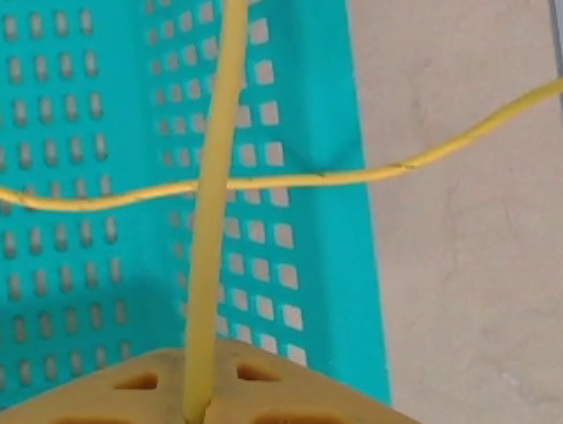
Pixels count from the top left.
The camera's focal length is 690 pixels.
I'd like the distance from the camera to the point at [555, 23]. Roughly 33.2 cm from the viewpoint.
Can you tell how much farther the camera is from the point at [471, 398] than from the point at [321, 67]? The point at [471, 398] sits 15.0 cm further back.
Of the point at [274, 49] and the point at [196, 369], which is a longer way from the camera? The point at [274, 49] is further away.
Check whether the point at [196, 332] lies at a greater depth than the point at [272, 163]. No
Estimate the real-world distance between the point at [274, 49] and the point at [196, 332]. My estimate is 10.5 cm.
